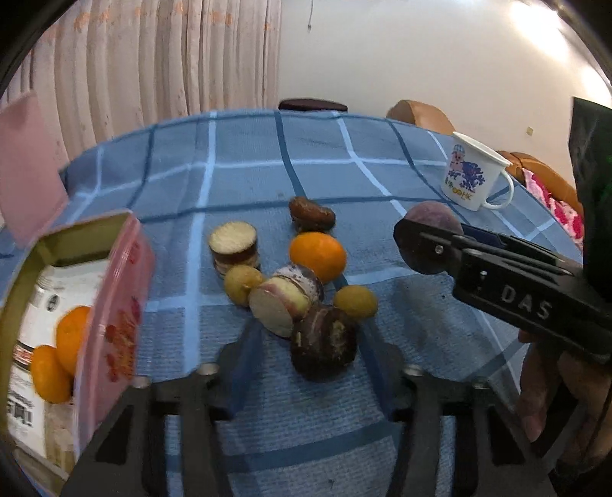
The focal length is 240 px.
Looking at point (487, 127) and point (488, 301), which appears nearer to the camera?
point (488, 301)

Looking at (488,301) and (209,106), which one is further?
(209,106)

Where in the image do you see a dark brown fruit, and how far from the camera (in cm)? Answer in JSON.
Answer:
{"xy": [323, 348], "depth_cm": 10.5}

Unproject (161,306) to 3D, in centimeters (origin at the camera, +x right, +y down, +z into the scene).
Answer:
(-10.1, 2.9, 13.7)

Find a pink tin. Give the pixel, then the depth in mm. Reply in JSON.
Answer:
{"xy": [115, 298], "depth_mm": 100}

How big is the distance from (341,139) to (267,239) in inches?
9.54

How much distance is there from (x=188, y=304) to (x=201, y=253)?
0.158 feet

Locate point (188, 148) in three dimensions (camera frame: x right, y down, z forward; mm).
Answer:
(-177, -169, 284)

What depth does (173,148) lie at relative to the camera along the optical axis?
27.8cm

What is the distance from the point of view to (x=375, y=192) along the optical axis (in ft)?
0.864

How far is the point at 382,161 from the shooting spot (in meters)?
0.331

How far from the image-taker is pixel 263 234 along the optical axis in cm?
19.6

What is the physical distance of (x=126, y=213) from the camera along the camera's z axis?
131 mm

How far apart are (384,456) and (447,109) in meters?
2.801

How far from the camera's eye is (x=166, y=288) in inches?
5.79

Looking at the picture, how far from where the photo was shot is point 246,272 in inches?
5.51

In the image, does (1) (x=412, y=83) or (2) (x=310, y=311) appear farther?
(1) (x=412, y=83)

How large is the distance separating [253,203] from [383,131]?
0.917 feet

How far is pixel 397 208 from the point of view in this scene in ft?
0.806
